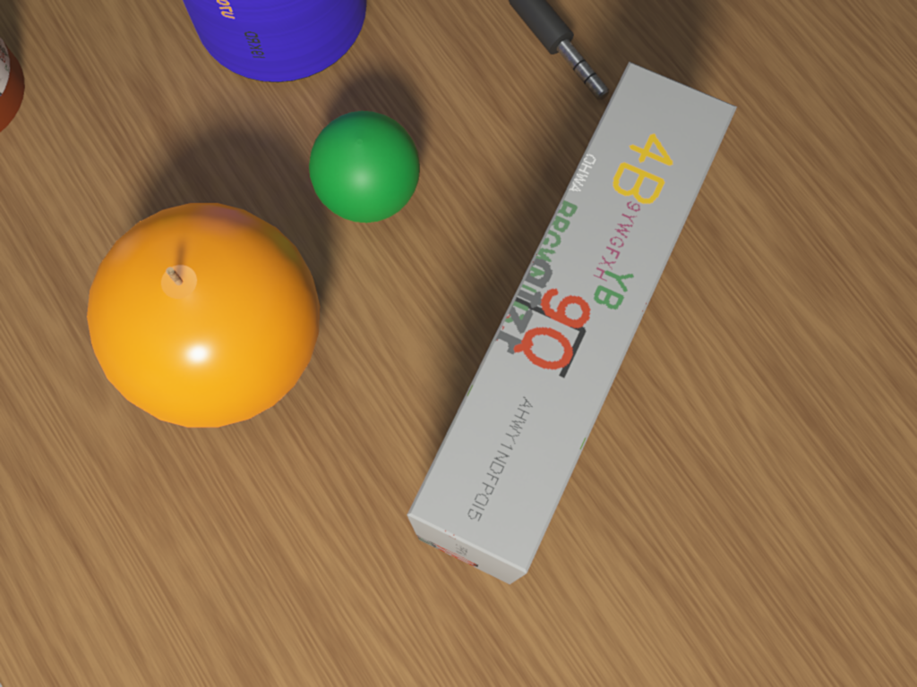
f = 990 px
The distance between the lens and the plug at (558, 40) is 16.2 inches.
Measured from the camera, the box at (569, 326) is 11.5 inches away.
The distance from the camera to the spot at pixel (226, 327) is 12.5 inches.
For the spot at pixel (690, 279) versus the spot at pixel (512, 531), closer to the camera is the spot at pixel (512, 531).
